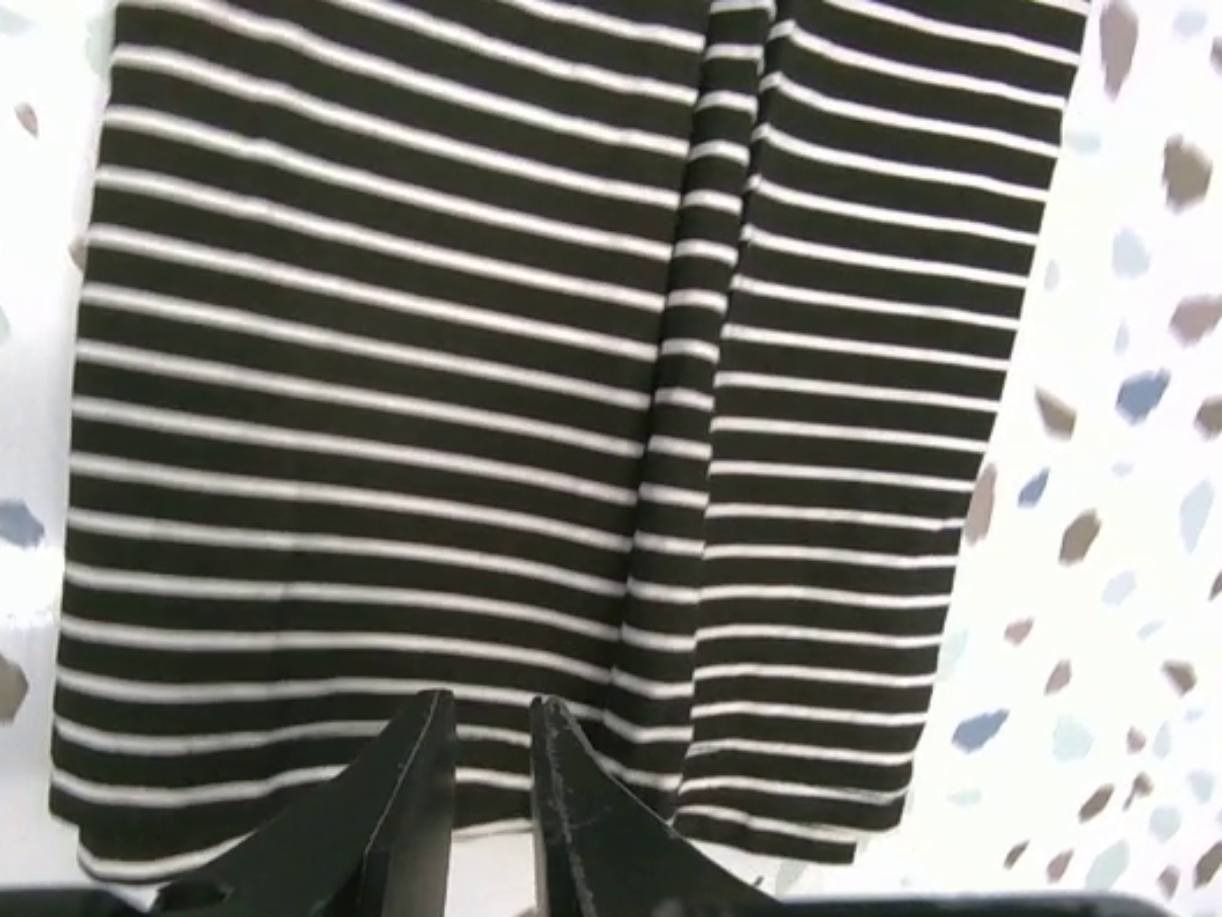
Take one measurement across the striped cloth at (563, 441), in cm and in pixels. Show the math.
True span ~ 20.4 cm
Endpoints: (72, 441), (987, 441)
Span in the image = 987 - 72 = 915 px
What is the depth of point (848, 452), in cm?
21.0
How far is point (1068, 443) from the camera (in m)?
0.242
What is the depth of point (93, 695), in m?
0.172
